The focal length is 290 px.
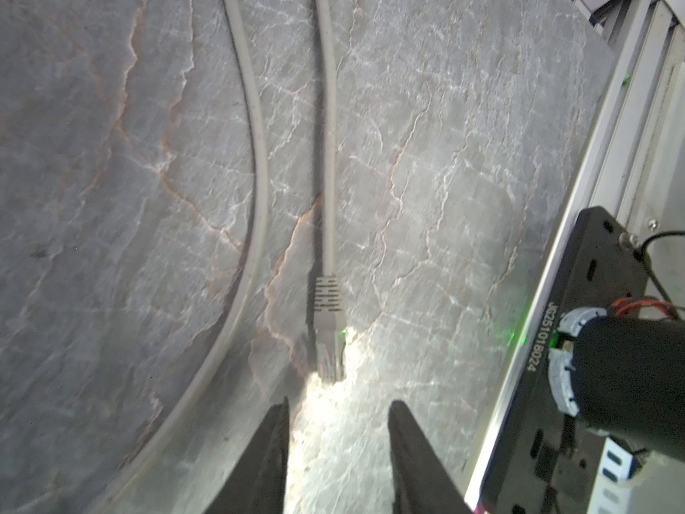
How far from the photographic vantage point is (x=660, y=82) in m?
0.255

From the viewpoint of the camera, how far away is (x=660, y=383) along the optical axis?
13.5cm

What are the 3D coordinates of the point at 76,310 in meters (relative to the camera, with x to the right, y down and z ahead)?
(-0.099, 0.018, 0.106)

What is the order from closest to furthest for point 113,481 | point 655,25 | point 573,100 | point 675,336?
point 113,481, point 675,336, point 573,100, point 655,25

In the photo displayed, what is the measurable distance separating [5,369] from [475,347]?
0.205m

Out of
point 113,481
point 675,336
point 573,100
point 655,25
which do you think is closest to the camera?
point 113,481

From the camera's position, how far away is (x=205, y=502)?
4.60 inches

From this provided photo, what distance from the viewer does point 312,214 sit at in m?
0.141

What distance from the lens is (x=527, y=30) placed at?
204 mm

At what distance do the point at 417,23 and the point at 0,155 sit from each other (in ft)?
0.668

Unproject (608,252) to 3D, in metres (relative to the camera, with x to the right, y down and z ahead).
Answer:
(0.176, -0.003, 0.202)

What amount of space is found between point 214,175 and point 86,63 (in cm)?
6.2

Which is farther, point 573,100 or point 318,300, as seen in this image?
point 573,100

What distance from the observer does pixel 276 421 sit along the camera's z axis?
8.4cm

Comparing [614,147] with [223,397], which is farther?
[614,147]

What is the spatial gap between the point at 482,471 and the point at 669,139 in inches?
11.43

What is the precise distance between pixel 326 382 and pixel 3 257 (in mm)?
131

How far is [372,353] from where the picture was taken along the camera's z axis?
0.147m

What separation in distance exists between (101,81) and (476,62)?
0.200 m

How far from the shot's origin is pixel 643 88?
24.6 cm

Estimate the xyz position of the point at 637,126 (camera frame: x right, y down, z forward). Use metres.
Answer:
(0.232, -0.096, 0.239)

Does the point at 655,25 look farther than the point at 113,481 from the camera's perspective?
Yes

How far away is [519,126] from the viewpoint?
194 mm
